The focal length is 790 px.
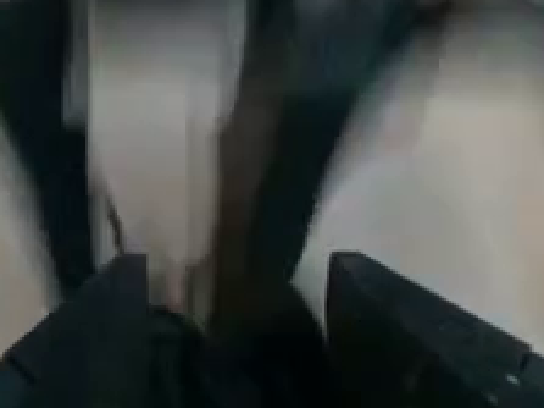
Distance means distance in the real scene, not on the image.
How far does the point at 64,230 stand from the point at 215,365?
44 millimetres

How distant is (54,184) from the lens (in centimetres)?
14.8

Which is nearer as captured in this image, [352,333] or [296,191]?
[352,333]

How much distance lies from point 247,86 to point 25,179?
4.8cm

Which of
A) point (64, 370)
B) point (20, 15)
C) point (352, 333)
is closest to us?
point (64, 370)

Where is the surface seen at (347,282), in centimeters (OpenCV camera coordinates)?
(0.9, 0.9, 10.0)

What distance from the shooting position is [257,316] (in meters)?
0.137

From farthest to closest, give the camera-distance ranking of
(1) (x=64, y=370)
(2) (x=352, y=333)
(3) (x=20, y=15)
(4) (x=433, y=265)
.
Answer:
(4) (x=433, y=265), (3) (x=20, y=15), (2) (x=352, y=333), (1) (x=64, y=370)

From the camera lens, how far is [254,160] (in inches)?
6.00

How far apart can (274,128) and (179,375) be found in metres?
0.051

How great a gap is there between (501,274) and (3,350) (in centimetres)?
12.8

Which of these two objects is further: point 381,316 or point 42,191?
point 42,191

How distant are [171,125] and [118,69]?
28 mm

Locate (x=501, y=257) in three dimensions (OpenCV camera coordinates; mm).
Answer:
(59, 14, 219)

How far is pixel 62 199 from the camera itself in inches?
5.89

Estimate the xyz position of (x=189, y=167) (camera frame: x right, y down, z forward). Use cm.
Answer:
(-2.4, -1.0, 22.0)

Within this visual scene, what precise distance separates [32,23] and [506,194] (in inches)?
5.76

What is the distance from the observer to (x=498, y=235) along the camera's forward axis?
223mm

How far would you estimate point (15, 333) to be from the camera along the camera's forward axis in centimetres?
18.4

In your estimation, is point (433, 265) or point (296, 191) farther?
point (433, 265)

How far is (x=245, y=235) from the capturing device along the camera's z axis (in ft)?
0.488

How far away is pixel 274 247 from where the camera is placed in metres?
0.148

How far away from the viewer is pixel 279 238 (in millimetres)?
149
